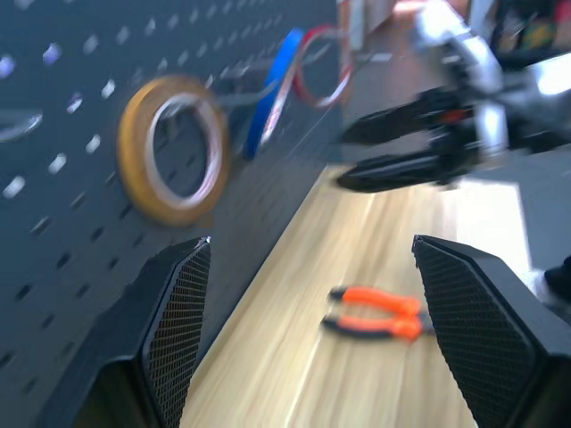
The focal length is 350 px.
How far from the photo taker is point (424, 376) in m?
0.297

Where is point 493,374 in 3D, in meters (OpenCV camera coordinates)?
(0.040, 0.031, 0.067)

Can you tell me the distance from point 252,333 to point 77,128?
0.803 ft

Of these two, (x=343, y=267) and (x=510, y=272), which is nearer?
(x=510, y=272)

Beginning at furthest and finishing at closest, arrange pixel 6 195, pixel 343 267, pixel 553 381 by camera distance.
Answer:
pixel 343 267 > pixel 6 195 > pixel 553 381

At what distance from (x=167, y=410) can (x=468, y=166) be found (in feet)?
0.774

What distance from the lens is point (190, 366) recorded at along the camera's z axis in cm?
8.1

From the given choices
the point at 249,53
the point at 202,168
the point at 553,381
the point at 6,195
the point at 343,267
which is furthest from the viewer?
the point at 343,267

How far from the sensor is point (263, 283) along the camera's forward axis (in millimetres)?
399

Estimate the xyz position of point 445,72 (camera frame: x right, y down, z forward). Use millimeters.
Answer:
(103, -93, 224)

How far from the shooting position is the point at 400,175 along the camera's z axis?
0.243 metres

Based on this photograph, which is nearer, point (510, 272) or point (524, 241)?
point (510, 272)

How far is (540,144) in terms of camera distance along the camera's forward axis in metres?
0.228

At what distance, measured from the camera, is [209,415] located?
286 millimetres

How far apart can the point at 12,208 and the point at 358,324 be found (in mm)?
286

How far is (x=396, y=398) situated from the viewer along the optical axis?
0.936 ft

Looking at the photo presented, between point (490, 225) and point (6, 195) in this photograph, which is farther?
point (490, 225)

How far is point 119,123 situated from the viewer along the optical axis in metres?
0.200

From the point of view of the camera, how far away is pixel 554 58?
0.237m

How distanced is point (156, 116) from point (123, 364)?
0.190 meters

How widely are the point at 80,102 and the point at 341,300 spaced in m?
0.292

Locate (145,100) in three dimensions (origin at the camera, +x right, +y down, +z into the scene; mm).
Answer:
(-84, -70, 210)

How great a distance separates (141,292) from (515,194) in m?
0.549
